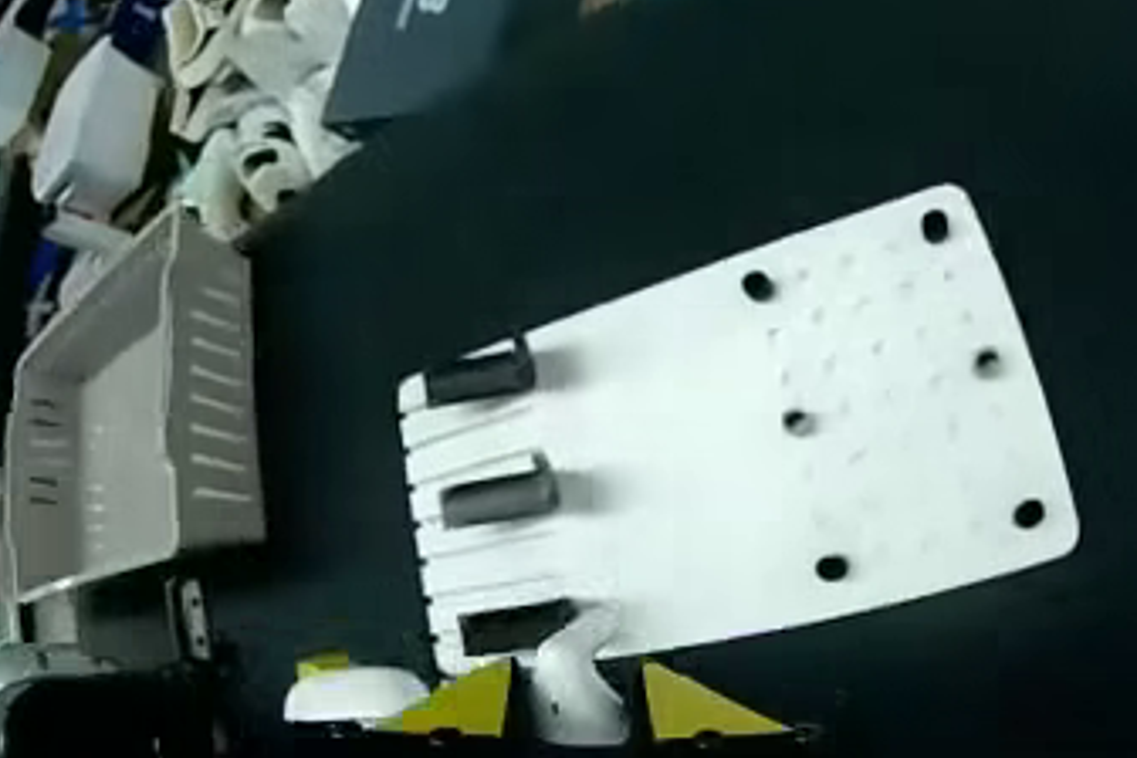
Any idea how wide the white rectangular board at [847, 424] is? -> Roughly 15.6 cm.
